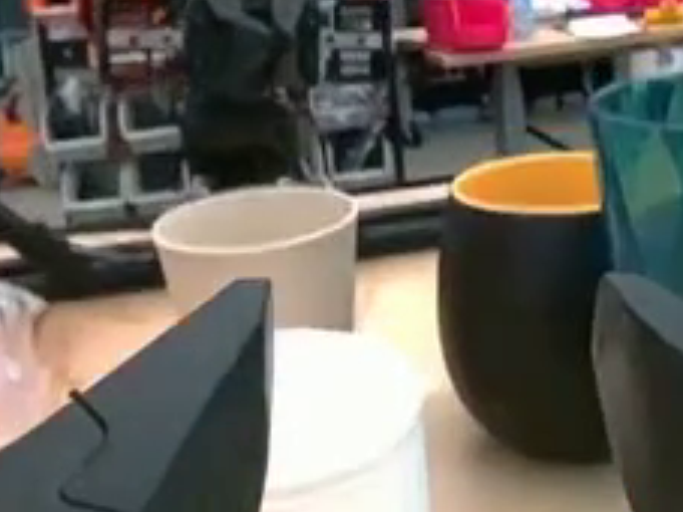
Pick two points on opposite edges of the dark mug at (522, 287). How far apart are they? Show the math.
Real size ≈ 12.4 cm
Edge pixels: (522, 158), (522, 453)
Size in the image = 453 − 158 = 295 px
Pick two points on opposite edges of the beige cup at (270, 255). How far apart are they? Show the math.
Real size ≈ 7.3 cm
Edge pixels: (157, 250), (352, 259)
Size in the image = √((352 − 157)² + (259 − 250)²) = 195 px
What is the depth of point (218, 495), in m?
0.078
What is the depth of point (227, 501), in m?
0.082
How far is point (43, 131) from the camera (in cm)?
242.8
